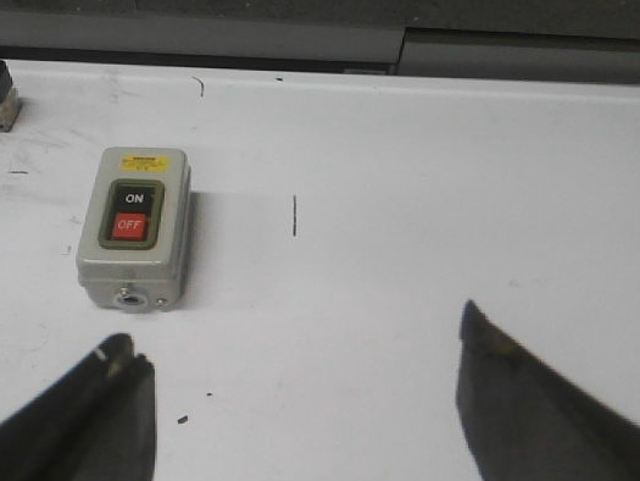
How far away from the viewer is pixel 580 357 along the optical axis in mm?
388

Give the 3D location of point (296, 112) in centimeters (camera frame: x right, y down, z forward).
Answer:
(-1.9, -10.7, 49.9)

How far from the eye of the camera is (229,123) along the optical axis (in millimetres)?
483

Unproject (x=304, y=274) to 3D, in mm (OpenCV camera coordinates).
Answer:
(-11, 22, 404)

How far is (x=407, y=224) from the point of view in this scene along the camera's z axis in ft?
1.441

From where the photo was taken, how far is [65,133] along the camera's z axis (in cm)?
45.9

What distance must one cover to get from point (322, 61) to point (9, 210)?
28.7cm

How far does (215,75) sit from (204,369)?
0.273 m

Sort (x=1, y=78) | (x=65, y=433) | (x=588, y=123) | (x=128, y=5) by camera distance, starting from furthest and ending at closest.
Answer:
(x=588, y=123), (x=128, y=5), (x=1, y=78), (x=65, y=433)

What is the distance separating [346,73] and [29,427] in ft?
1.621

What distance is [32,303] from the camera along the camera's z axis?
37.2 cm

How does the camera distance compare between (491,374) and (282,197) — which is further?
(282,197)

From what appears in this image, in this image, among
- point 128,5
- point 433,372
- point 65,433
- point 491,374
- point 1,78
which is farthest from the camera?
point 128,5

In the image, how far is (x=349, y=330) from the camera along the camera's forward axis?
38.3 cm

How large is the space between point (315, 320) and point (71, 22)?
0.324 metres

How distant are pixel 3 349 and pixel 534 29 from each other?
455 millimetres

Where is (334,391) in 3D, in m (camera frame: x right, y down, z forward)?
(0.008, 0.088, 0.358)

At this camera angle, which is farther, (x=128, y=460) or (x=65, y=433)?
(x=128, y=460)

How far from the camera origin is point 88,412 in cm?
8.6

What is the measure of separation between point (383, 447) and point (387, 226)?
156 millimetres

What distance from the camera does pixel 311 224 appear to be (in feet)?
1.413

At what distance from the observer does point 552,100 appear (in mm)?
538

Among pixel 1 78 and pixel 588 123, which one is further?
pixel 588 123
